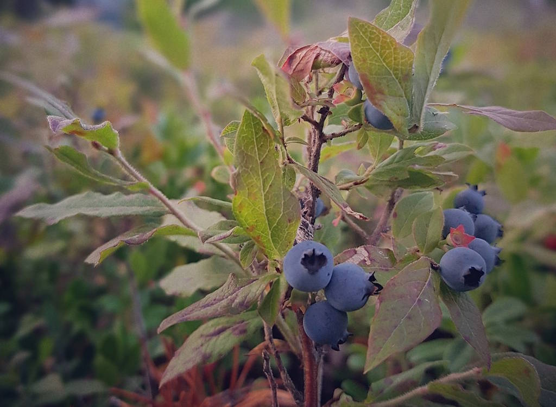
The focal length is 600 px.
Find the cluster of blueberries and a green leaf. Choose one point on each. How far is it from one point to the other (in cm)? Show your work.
Cluster of blueberries: at (336, 287), depth: about 9.4 cm
Green leaf: at (95, 206), depth: about 11.3 cm
Offset across the image: about 4.6 cm
Depth offset = 11.3 - 9.4 = 1.9 cm
Straight-line distance = sqrt(offset across the image^2 + depth offset^2) = sqrt(4.6^2 + 1.9^2) = 5.0 cm
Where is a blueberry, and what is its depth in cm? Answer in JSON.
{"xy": [350, 287], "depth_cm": 9.3}
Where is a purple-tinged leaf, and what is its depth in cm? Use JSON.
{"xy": [223, 300], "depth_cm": 9.6}
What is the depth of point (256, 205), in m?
0.095
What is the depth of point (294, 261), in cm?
9.2
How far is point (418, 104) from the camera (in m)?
0.094
